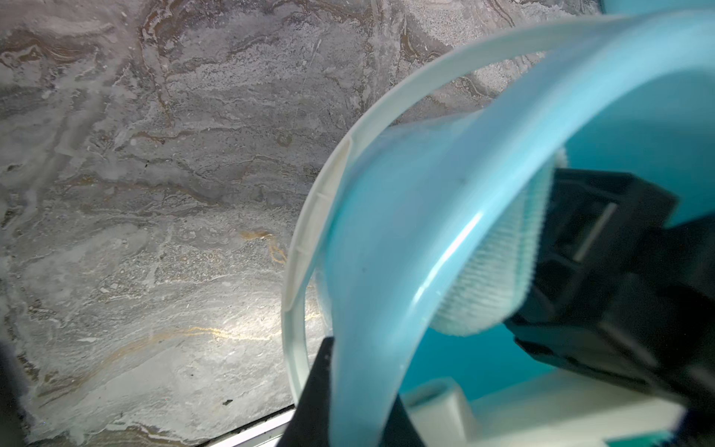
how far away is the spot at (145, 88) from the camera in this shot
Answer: 197 mm
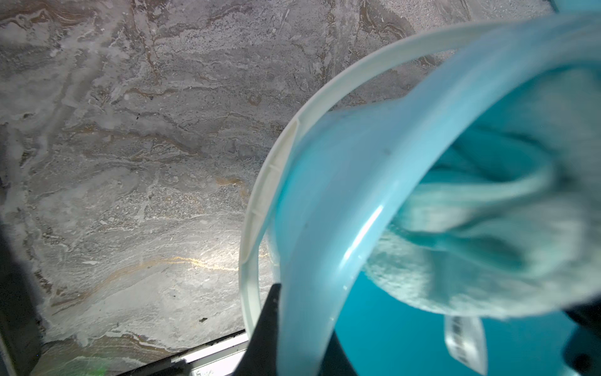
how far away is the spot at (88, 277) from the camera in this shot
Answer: 193 mm
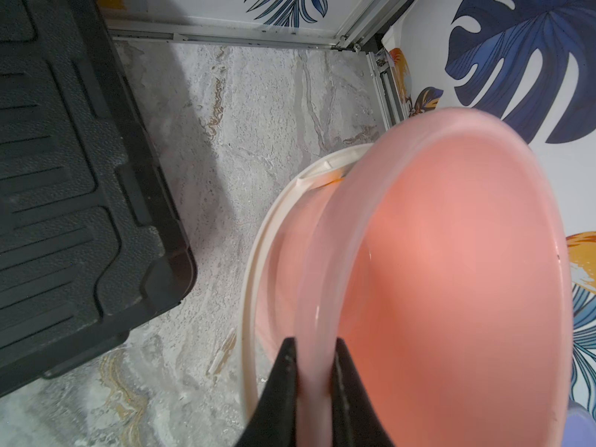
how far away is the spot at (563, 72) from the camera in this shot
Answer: 233 mm
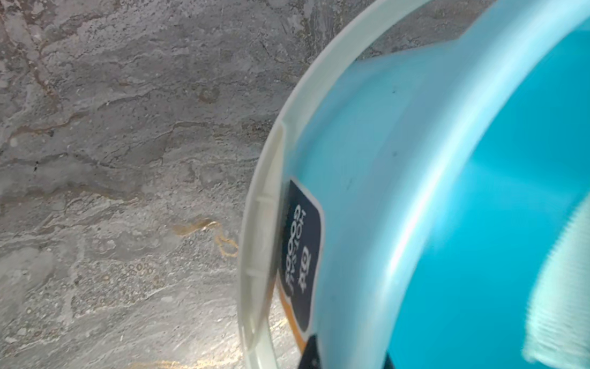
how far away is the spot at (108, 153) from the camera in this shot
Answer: 258 mm
